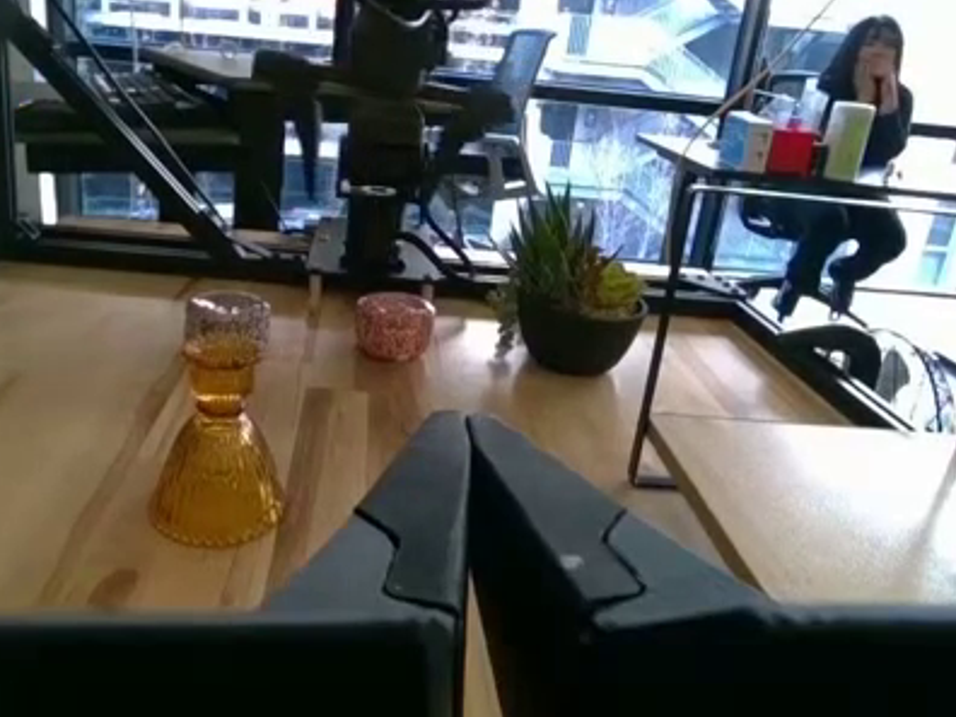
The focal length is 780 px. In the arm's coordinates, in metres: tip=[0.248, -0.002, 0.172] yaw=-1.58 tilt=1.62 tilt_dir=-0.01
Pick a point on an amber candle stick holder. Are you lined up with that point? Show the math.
Amber candle stick holder: at (218, 503)
Going straight down, the gripper lands: below the picture
Gap right in the picture ~ -0.085 m
Gap up in the picture ~ 0.238 m
Picture right, in the arm's axes = (cos(yaw), sin(yaw)) = (cos(-1.58), sin(-1.58)) = (-0.009, -1.000)
Picture up, in the arm's axes = (-sin(yaw), cos(yaw)) = (1.000, -0.009)
Move = gap right * picture right + gap up * picture up = -0.085 * (-0.009, -1.000) + 0.238 * (1.000, -0.009) = (0.239, 0.083) m
Goal = tip + move = (0.248, -0.002) + (0.239, 0.083) = (0.487, 0.081) m
Length of the move = sqrt(0.239**2 + 0.083**2) = 0.253 m
Lined up (within 0.02 m)? 0.253 >= 0.02, so no
